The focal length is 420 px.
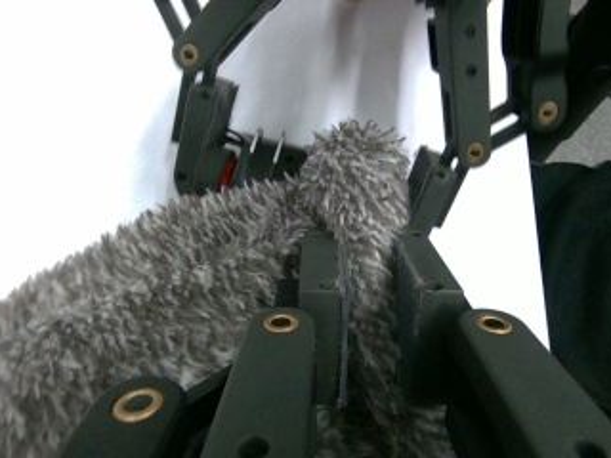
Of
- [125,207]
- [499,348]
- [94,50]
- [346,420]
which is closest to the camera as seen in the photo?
[499,348]

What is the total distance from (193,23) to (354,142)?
5.9 centimetres

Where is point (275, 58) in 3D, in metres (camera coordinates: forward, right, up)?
(0.187, -0.013, 0.077)

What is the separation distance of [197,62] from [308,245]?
0.224 ft

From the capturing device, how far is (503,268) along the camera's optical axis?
0.166 metres

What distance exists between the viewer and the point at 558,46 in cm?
10.5

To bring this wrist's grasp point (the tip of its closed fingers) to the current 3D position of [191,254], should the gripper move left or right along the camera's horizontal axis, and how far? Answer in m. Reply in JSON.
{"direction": "left", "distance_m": 0.040}

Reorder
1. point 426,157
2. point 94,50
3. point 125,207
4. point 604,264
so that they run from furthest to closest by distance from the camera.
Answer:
point 604,264 → point 94,50 → point 125,207 → point 426,157

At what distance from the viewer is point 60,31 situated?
175 mm

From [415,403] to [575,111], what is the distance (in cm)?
44.9

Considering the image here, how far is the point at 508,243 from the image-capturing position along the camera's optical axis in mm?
171

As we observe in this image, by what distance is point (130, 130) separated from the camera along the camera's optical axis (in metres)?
0.164

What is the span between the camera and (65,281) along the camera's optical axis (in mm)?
95

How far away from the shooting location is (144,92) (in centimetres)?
17.0

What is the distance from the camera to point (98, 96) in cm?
16.7

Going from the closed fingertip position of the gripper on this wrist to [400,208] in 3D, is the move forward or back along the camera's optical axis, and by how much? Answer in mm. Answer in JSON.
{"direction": "back", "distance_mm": 21}

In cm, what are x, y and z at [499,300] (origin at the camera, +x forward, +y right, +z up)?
(16.1, 7.7, -2.9)

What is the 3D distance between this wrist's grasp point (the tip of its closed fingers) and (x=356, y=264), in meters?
0.029

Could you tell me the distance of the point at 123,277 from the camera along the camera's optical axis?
0.300ft

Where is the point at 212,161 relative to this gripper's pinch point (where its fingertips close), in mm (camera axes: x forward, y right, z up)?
(22, -45, 29)

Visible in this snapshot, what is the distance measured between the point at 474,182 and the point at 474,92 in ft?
0.237

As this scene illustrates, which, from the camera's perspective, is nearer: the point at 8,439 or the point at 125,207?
the point at 8,439

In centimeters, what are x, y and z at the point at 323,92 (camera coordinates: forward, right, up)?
(18.4, 0.8, 6.1)

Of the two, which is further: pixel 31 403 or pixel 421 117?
pixel 421 117

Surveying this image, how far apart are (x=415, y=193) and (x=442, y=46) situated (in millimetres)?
44

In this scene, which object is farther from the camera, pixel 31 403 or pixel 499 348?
pixel 31 403

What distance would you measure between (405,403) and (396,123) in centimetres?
13.7
